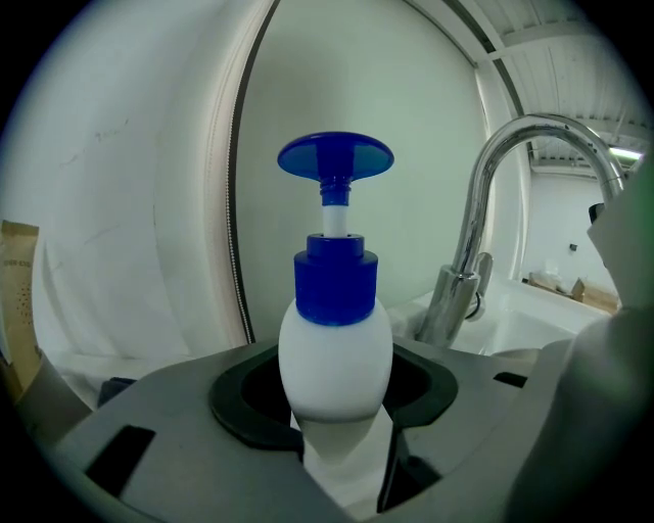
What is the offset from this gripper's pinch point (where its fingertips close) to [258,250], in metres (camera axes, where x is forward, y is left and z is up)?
(0.122, 0.123, 0.069)

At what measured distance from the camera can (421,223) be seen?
1.219 feet

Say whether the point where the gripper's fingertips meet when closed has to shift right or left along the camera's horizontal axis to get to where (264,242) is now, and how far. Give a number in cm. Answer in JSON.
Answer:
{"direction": "left", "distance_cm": 11.3}

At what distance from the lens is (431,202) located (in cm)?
37.6

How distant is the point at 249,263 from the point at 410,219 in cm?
36.5

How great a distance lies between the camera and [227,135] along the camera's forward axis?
169 mm

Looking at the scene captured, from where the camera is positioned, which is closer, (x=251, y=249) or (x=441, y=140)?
(x=251, y=249)

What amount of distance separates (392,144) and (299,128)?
0.696ft

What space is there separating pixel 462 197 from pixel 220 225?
2.377ft

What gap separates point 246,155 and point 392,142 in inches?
12.05

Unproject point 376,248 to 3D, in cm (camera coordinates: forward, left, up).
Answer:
(32.6, -10.0, 2.6)

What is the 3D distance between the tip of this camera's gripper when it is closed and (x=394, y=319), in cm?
9.7

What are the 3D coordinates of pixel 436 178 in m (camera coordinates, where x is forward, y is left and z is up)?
(0.369, -0.312, 0.243)

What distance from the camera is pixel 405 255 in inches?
14.57

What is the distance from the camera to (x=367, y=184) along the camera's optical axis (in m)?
0.28

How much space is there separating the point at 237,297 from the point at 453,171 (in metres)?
0.70

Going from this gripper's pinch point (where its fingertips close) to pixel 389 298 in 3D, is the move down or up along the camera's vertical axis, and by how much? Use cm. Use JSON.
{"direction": "down", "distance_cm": 4.5}

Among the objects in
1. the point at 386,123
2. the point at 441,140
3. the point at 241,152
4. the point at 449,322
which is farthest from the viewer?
the point at 441,140

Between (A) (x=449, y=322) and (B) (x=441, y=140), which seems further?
(B) (x=441, y=140)

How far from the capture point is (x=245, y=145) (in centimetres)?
18.7

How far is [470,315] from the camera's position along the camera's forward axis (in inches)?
6.15

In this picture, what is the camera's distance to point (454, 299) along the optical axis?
0.13 metres

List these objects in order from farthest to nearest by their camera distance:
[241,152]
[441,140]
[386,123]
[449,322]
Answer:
[441,140] → [386,123] → [241,152] → [449,322]

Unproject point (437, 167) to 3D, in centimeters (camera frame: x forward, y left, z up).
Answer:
(36.4, -32.1, 28.0)

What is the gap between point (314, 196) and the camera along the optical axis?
0.820ft

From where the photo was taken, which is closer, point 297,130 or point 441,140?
point 297,130

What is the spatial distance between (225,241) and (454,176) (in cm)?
67.2
